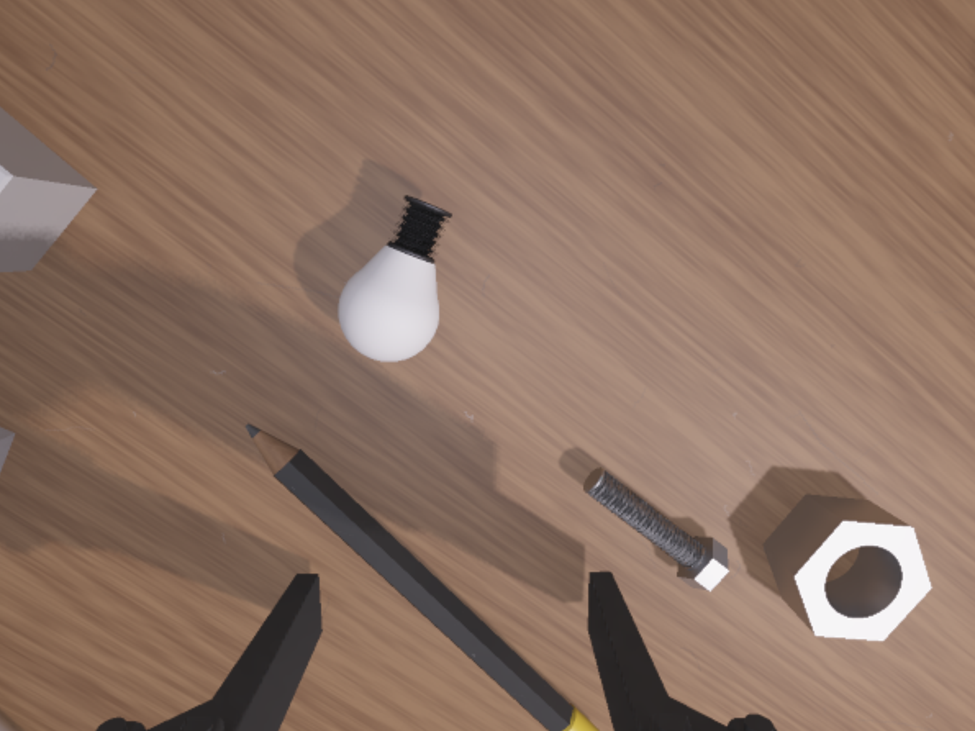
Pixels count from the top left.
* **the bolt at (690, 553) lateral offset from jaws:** 62 mm right.
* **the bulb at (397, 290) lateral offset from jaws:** 10 mm left.
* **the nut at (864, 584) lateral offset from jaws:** 112 mm right.
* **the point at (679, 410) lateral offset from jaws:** 60 mm right.
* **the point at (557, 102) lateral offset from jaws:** 26 mm right.
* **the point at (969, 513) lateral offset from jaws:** 146 mm right.
